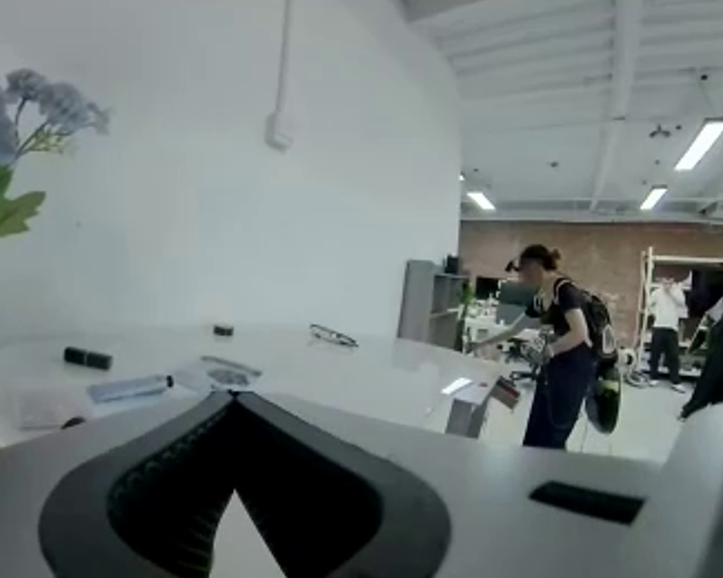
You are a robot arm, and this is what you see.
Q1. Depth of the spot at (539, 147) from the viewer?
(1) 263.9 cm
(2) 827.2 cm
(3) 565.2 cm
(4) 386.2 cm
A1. (4)

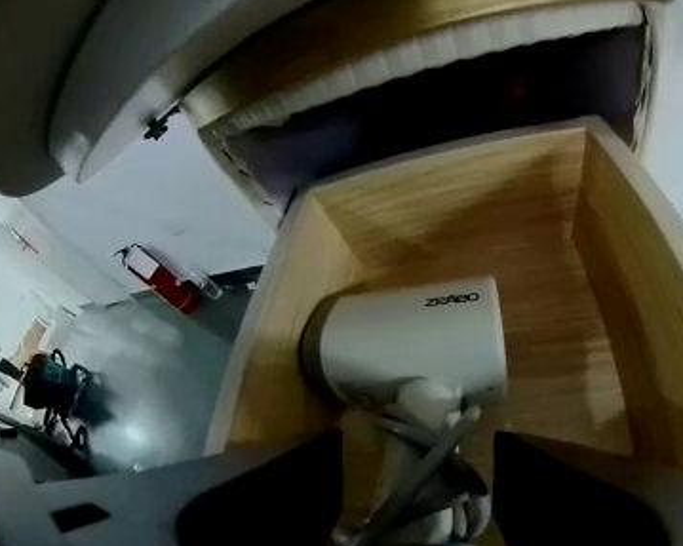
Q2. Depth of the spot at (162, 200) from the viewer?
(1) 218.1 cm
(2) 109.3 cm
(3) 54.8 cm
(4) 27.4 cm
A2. (2)

